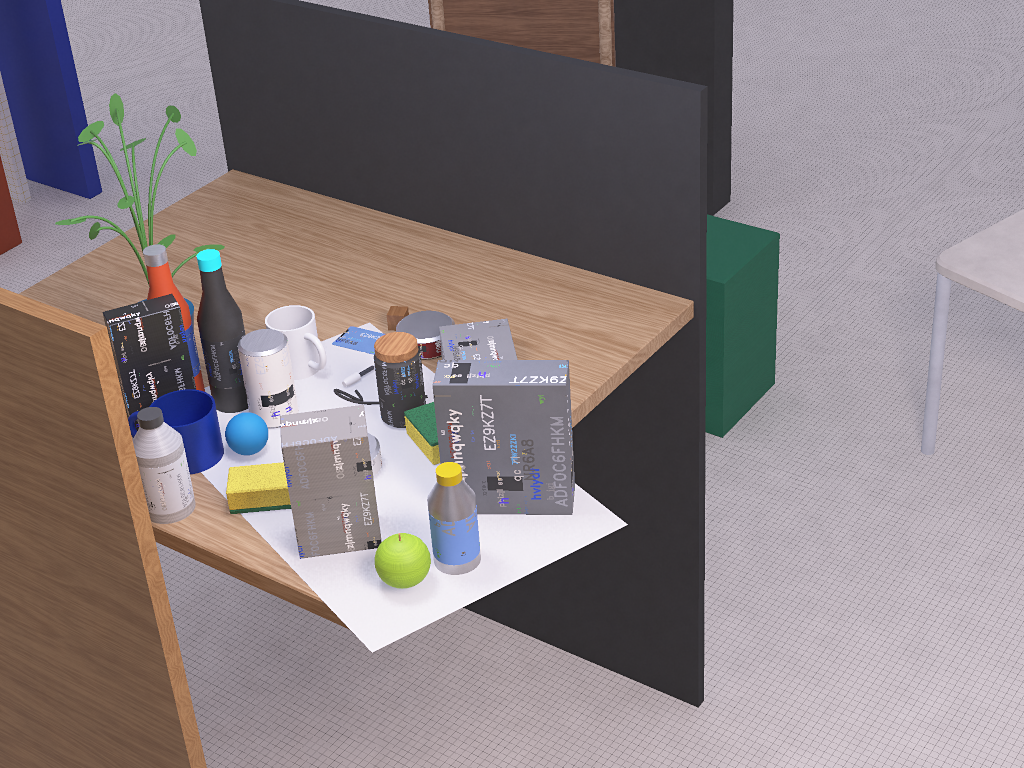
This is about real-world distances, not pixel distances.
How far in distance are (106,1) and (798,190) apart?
285.9 cm

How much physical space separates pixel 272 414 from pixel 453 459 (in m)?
0.33

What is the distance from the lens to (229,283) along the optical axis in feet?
8.48

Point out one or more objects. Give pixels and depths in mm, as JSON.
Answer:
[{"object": "mug", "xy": [299, 339], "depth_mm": 2310}]

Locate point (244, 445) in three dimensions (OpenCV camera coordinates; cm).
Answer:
(-34.7, 8.0, 216.5)

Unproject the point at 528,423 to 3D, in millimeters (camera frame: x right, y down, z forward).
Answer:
(20, 47, 1979)

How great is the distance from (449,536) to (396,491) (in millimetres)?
195

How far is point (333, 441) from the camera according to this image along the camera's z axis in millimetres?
1925

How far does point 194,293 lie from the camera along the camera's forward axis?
2.57 m

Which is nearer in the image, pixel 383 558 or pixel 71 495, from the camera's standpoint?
pixel 71 495

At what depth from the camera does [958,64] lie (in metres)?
5.13

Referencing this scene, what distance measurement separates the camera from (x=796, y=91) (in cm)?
503.4

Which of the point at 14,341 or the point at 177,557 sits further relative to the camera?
the point at 177,557

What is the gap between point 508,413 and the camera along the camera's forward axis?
1973 mm

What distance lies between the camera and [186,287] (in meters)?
2.58

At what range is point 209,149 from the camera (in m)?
4.94

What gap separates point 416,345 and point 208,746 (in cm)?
107.1

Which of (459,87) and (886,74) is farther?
(886,74)
